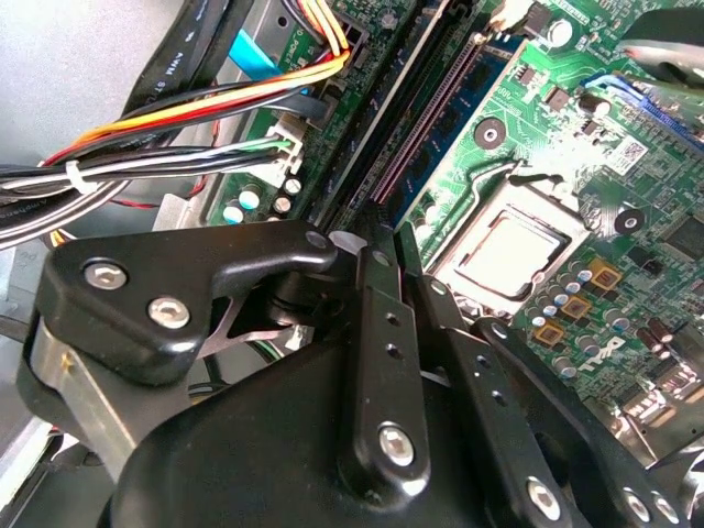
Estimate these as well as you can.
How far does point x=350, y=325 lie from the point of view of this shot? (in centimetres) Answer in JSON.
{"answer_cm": 9.9}
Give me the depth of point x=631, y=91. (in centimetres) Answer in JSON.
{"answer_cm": 14.0}
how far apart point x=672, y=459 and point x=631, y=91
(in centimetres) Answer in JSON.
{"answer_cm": 15.3}
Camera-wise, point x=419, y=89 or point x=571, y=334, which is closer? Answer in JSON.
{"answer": "point x=419, y=89"}
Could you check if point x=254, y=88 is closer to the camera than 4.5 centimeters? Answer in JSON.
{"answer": false}
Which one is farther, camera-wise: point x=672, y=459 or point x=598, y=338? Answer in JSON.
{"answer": "point x=598, y=338"}
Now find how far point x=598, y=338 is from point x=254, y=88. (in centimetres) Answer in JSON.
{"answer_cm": 19.9}
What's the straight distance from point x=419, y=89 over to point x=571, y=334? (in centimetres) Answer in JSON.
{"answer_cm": 14.3}
